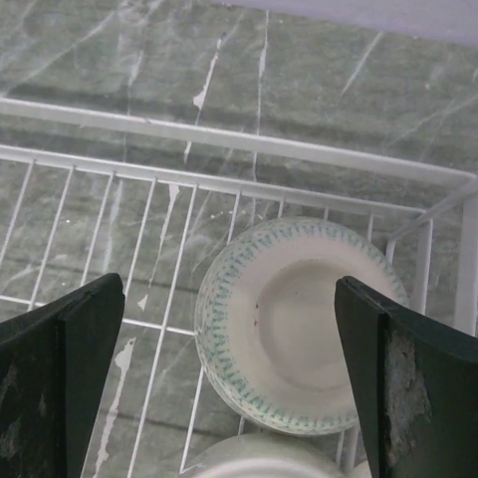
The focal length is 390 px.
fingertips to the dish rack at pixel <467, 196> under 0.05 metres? no
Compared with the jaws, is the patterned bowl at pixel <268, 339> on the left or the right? right
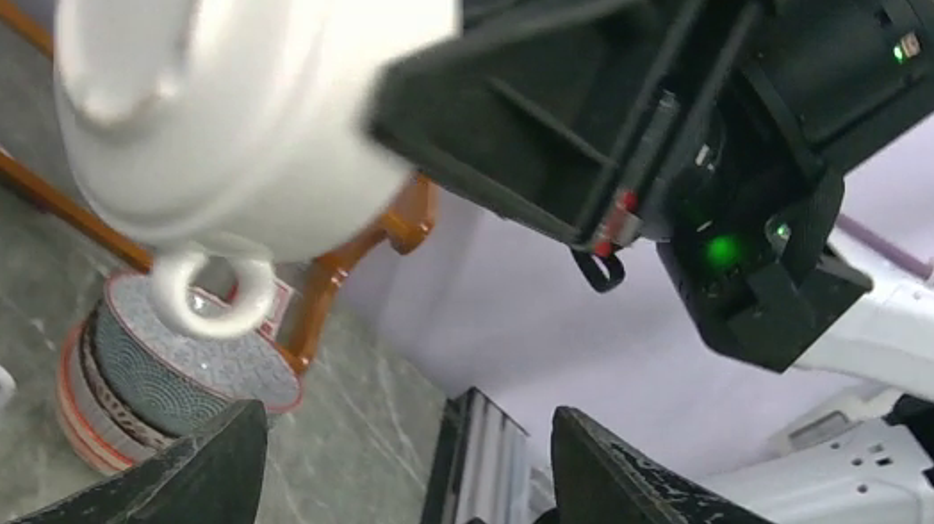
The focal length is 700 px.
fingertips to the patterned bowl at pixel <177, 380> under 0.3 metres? yes
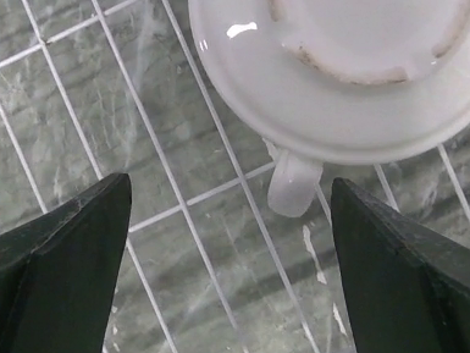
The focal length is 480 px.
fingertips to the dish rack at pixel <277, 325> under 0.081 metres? no
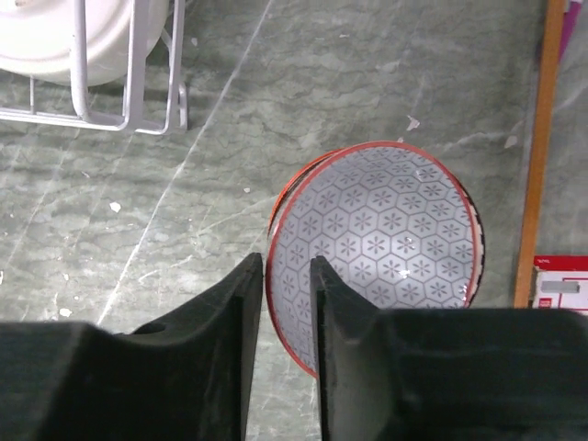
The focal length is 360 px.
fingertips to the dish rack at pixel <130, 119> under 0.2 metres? yes
